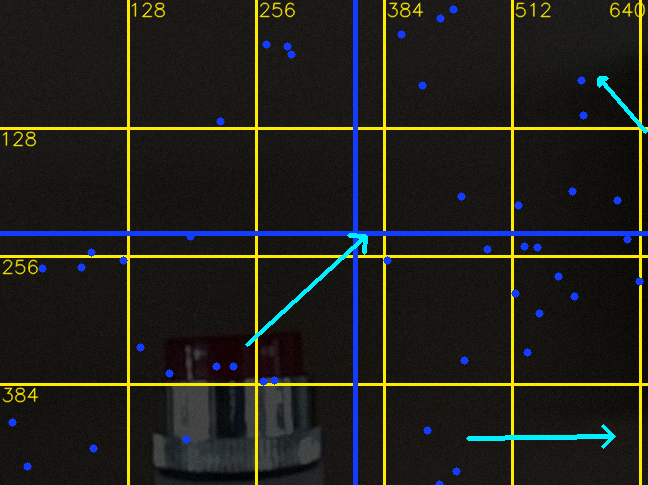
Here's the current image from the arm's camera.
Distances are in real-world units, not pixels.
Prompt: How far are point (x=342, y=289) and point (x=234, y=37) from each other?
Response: 0.136m.

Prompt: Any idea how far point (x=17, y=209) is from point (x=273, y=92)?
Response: 0.149m.

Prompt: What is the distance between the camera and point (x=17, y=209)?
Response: 0.464m.

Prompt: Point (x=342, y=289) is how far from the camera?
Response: 0.459m.

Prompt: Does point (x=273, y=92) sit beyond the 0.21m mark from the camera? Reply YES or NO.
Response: YES.

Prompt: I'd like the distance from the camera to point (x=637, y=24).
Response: 0.424m.

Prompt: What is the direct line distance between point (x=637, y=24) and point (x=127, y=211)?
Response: 0.265m.

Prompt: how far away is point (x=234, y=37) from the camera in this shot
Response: 0.439m.

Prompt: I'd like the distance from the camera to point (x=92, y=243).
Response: 0.465m.

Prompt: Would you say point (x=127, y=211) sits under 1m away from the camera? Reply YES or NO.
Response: YES.

